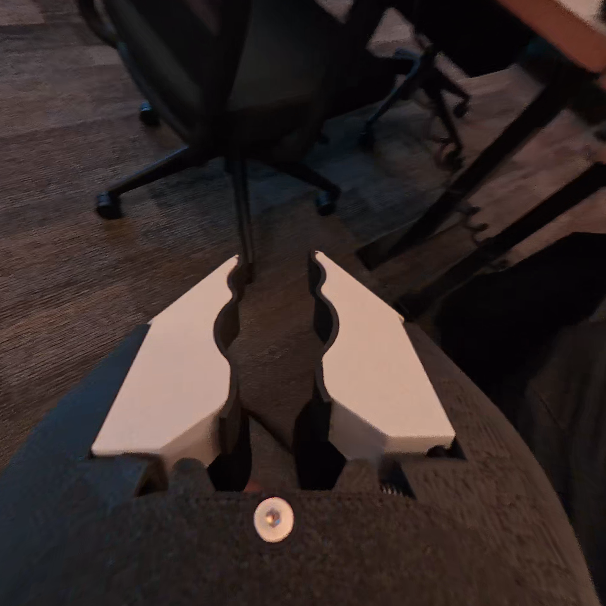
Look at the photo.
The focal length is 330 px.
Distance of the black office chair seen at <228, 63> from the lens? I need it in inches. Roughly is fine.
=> 16
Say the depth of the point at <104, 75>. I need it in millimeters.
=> 1052
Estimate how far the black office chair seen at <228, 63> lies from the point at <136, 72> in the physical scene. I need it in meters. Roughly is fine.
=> 0.31
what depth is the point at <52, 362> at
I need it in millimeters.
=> 678
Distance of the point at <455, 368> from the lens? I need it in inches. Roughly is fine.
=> 3
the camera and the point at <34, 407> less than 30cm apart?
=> no
